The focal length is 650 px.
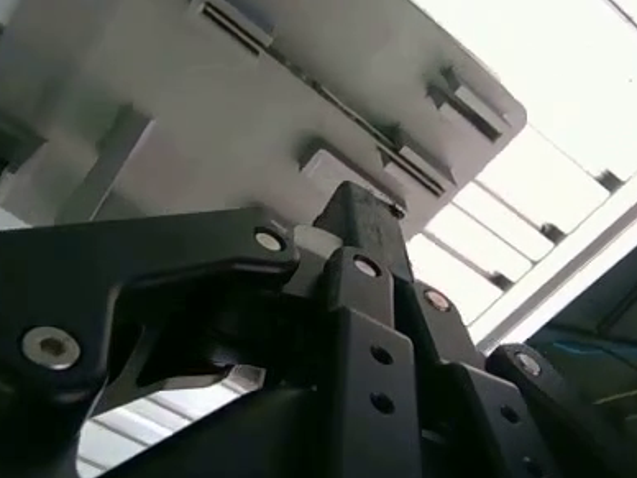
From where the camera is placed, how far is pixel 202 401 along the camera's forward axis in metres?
0.421

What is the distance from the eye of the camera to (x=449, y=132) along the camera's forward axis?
0.318 m

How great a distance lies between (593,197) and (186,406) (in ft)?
0.910

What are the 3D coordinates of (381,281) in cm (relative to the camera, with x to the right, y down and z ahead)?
(1.2, 0.8, 12.7)

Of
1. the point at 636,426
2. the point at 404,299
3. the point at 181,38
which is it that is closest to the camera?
the point at 404,299

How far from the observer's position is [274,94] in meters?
0.307

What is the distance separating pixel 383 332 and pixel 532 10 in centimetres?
24.4

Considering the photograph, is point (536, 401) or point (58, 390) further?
point (536, 401)

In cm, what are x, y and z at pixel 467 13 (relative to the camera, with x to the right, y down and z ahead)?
(6.7, -10.2, 29.7)

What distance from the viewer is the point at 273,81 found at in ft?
0.996

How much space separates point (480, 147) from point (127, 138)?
0.168 m

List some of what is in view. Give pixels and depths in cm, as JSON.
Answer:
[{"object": "grey plate", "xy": [202, 79], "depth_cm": 30.3}]

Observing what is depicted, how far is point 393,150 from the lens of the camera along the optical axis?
1.018ft

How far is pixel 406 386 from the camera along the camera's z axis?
9.2 cm

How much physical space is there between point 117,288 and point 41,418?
0.074 feet

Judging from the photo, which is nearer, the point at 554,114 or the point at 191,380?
the point at 191,380

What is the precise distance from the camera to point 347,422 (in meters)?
0.078

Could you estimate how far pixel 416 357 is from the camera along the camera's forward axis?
11.7 centimetres
